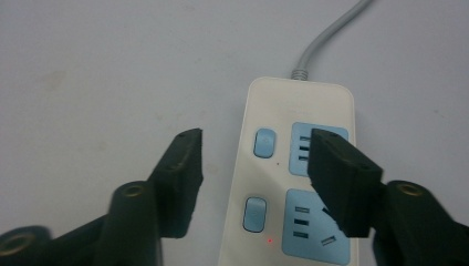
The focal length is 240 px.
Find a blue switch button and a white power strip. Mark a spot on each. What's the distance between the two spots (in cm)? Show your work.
Blue switch button: at (256, 205), depth ≈ 13.4 cm
White power strip: at (282, 232), depth ≈ 12.7 cm
Gap across the image ≈ 1.8 cm
Depth gap = 13.4 - 12.7 = 0.7 cm
Straight-line distance = √(gap across the image² + depth gap²) = √(1.8² + 0.7²) = 1.9 cm
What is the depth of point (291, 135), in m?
0.150
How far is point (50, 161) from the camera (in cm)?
18.5
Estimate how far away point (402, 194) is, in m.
0.065
